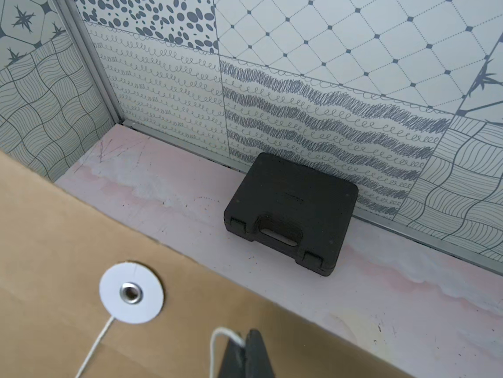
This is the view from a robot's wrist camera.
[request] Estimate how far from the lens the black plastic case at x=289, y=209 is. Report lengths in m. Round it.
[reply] 0.59
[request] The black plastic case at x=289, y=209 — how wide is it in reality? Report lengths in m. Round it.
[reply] 0.23
